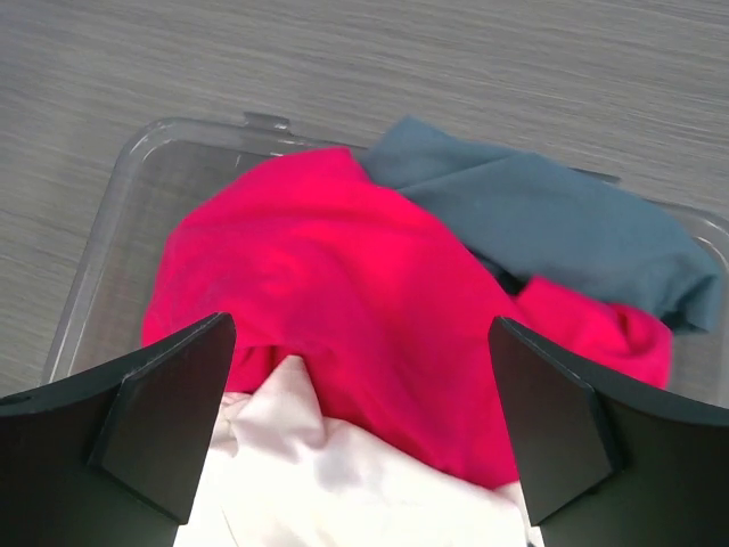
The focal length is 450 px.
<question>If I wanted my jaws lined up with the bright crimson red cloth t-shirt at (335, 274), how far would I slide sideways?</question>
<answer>1.4 centimetres left or so.</answer>
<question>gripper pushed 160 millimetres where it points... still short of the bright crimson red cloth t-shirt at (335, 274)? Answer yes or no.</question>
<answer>no</answer>
